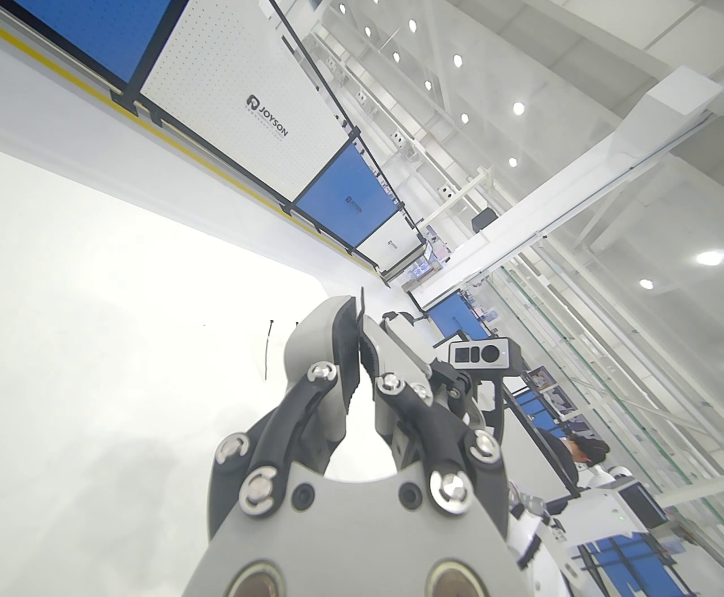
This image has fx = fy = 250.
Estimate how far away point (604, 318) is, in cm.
384.7
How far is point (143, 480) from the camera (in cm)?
22.0
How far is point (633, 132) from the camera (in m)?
2.090
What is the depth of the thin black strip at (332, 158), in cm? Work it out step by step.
Actual span ≈ 75.7 cm
Opposite edges: (296, 203), (358, 129)
Span in the image = √((358 - 296)² + (203 - 129)²) = 97 px
Depth = focal length · actual span / span in the image = 250 · 75.7 / 97 = 195.1 cm
